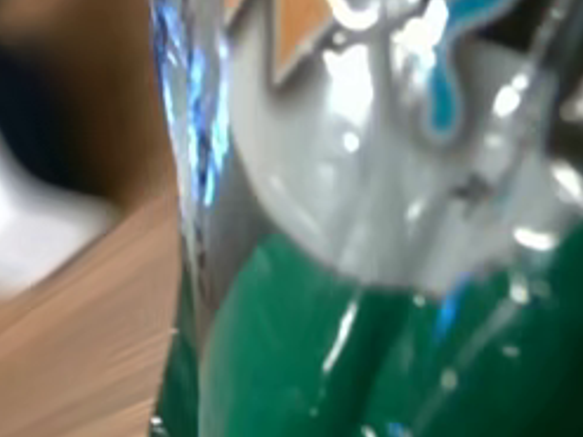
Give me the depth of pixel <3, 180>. 296 mm.
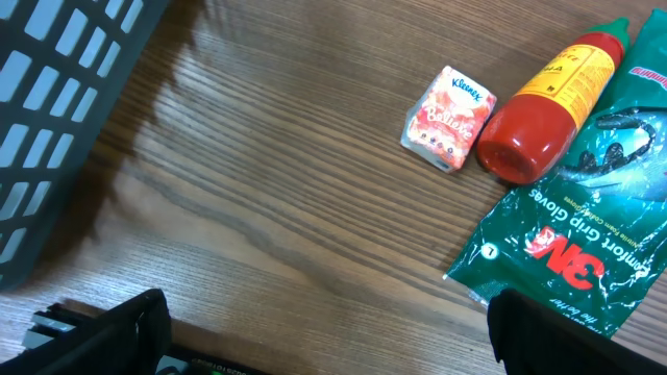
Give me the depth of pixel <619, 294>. 277 mm.
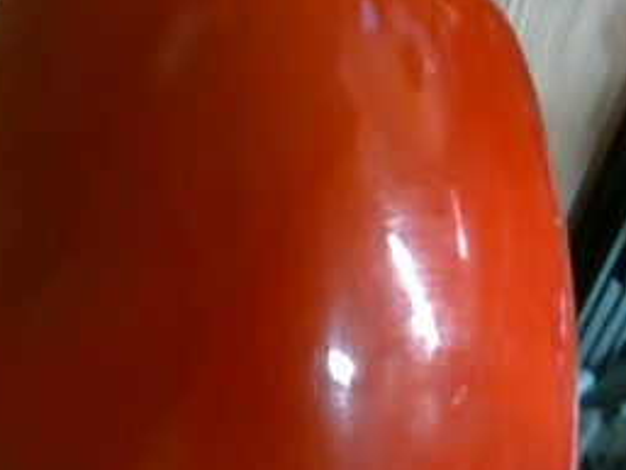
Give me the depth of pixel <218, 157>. 57 mm.
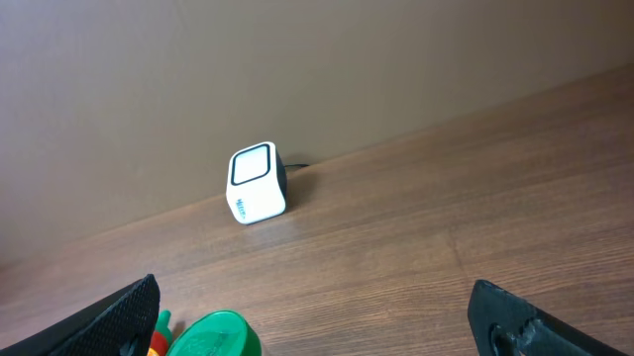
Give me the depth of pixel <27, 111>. 619 mm.
